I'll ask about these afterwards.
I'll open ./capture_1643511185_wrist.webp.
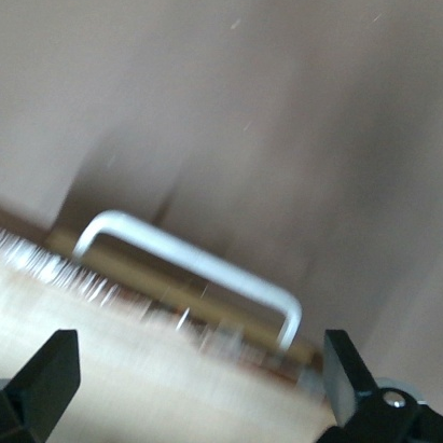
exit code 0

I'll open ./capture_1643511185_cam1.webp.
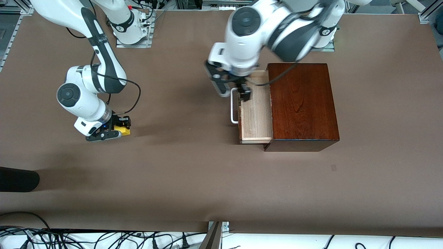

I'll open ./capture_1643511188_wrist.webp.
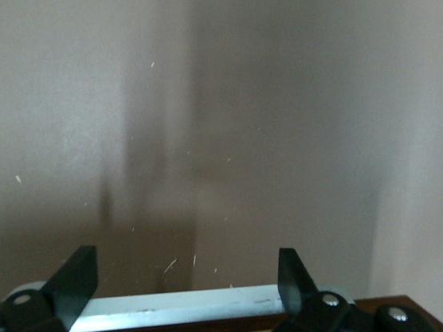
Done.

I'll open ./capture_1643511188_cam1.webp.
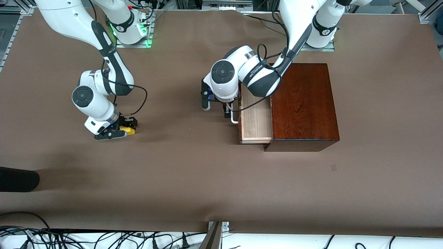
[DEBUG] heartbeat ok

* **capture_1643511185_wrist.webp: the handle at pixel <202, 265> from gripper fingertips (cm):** 15.5
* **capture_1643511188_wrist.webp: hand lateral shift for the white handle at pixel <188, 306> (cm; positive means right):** 0.2
